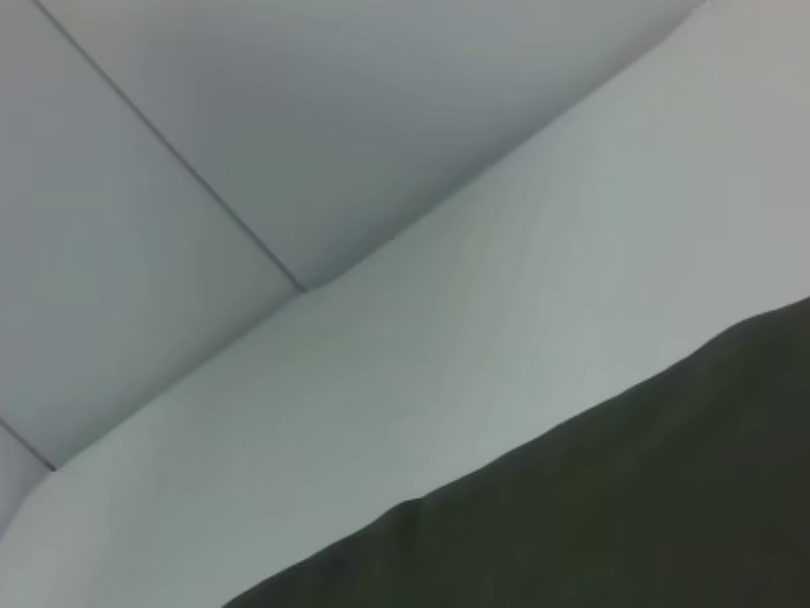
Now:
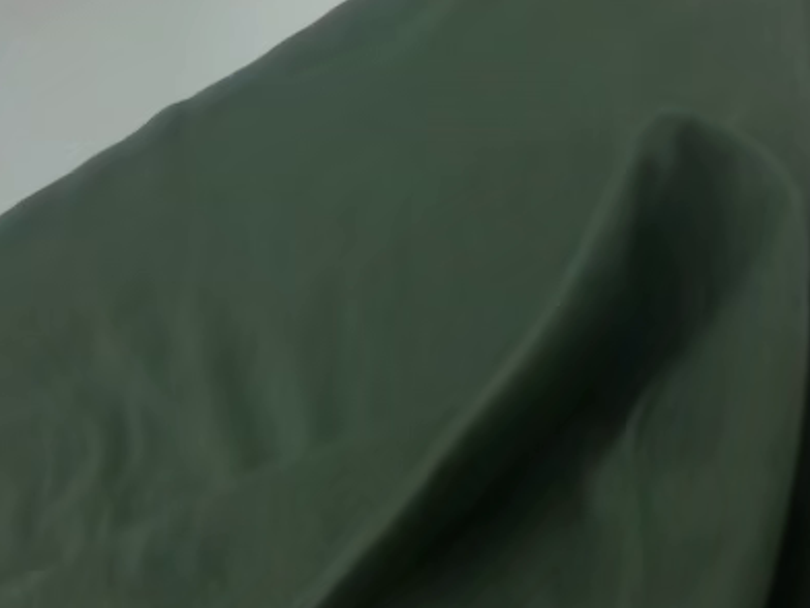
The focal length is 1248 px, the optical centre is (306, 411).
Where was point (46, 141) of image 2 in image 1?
[285, 524]
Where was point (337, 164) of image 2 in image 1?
[567, 574]
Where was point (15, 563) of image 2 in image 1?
out of view
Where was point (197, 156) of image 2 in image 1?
[430, 552]
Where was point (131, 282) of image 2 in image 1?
out of view
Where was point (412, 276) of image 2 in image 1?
out of view
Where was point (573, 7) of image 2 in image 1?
[787, 446]
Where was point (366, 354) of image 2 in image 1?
out of view
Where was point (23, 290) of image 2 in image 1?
out of view
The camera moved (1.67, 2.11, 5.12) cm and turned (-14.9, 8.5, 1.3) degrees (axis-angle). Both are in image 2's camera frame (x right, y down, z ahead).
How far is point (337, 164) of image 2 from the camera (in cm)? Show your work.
In image 1: (567, 574)
Lens distortion: small
With the camera's turn undone = (567, 574) rotated by (14.9, -8.5, -1.3) degrees = (377, 243)
Disparity in y = 243 - 164 = 79 px
Pixels from centre = 243 - 411 = -168 px
Depth = (focal length * move down - pixels from centre * move ahead) / disparity = (1248 * 2.11 - (-168) * 5.12) / 79 = (2633.28 - (-860.16)) / 79 = 3493.44 / 79 = 44.2 cm
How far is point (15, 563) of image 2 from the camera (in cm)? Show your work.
In image 1: out of view, so can't triangulate
Estimated depth ≈ 42.8 cm
